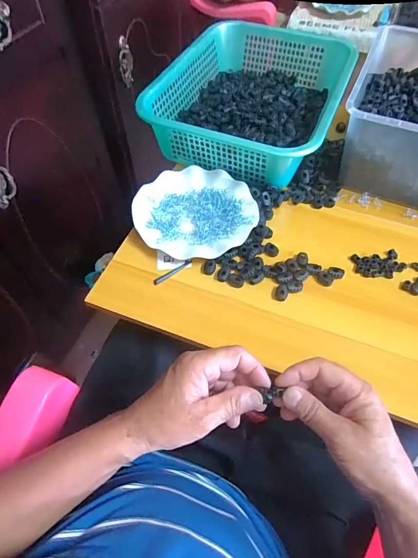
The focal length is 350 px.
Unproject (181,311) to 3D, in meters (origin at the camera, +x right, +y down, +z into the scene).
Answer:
(-0.037, 0.043, 0.474)

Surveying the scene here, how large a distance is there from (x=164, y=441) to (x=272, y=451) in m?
0.200

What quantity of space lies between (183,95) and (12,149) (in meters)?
0.318

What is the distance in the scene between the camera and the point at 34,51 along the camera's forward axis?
1.790 ft

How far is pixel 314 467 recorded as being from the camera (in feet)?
1.386

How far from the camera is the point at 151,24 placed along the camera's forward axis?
798mm

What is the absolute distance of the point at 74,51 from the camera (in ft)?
2.034

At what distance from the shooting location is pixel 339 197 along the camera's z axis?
575 mm

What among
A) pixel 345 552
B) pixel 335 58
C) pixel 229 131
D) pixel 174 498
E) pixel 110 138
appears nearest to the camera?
pixel 174 498

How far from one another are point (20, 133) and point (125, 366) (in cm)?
41.9

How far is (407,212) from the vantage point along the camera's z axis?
55.2 cm

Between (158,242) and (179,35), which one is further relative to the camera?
(179,35)

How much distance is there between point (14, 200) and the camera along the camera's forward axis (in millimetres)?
604

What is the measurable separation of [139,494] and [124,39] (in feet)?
2.437

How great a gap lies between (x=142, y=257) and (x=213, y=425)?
0.923 ft

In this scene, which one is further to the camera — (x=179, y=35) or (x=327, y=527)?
(x=179, y=35)

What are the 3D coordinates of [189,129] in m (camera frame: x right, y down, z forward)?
(-0.031, -0.237, 0.556)

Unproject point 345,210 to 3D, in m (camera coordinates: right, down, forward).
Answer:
(0.216, -0.109, 0.557)

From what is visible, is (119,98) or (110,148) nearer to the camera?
(119,98)

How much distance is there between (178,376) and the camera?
0.311 meters

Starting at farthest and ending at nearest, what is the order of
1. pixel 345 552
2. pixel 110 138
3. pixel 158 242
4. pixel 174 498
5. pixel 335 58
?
pixel 110 138, pixel 335 58, pixel 158 242, pixel 345 552, pixel 174 498

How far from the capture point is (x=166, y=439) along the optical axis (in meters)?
0.297

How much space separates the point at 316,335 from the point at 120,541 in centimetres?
30.0
